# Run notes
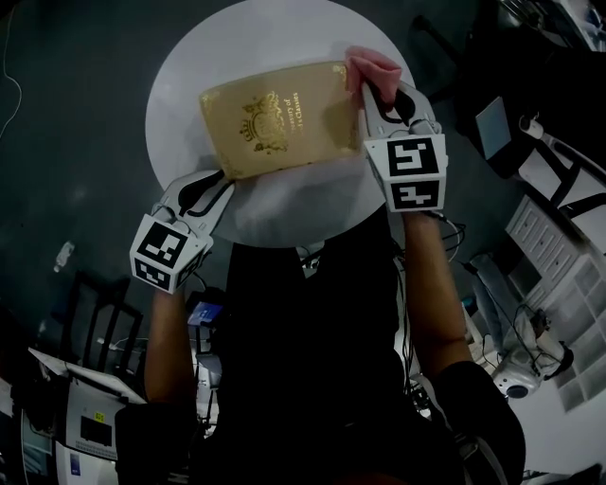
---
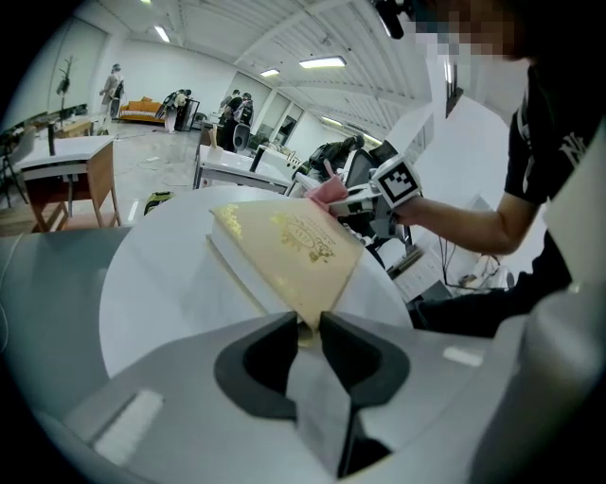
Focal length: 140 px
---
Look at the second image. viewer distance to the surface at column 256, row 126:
4.65 m
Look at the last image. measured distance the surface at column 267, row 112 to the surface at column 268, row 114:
0.09 m
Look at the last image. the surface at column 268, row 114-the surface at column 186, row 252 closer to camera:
The surface at column 186, row 252
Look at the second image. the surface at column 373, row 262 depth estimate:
0.39 m
